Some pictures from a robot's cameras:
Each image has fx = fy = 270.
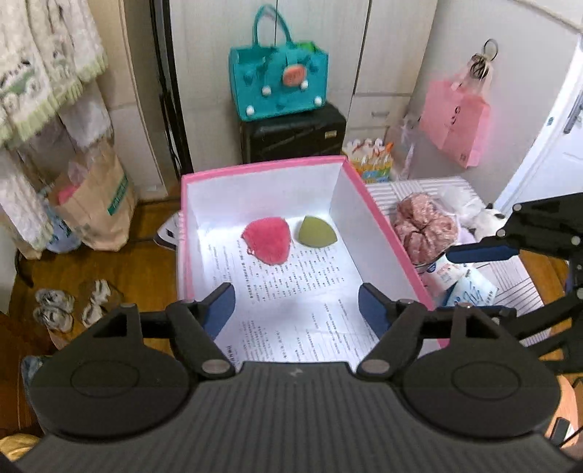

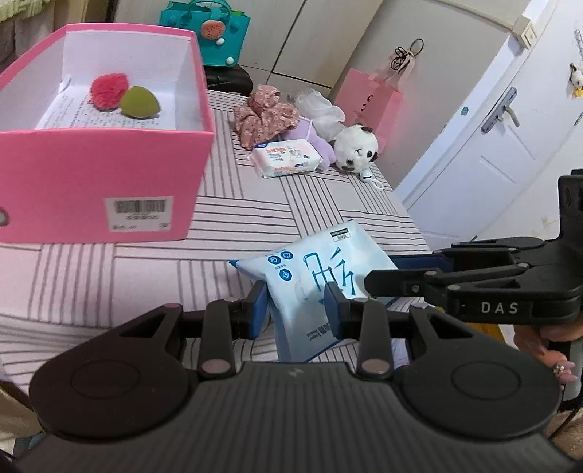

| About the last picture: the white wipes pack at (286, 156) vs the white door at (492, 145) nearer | the white wipes pack |
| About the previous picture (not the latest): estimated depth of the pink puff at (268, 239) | 0.346 metres |
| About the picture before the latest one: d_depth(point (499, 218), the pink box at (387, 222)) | 0.086 metres |
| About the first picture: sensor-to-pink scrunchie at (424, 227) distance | 0.366 metres |
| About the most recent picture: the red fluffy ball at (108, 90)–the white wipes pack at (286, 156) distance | 0.259 metres |
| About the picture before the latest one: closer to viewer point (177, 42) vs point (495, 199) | point (177, 42) |
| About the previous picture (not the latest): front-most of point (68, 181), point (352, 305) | point (352, 305) |
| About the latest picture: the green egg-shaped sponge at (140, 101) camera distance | 0.278 metres |
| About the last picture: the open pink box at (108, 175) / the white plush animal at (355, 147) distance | 0.328 metres |
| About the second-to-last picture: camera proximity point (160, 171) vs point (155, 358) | point (155, 358) |
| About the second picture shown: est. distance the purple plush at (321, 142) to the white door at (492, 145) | 0.899 metres |
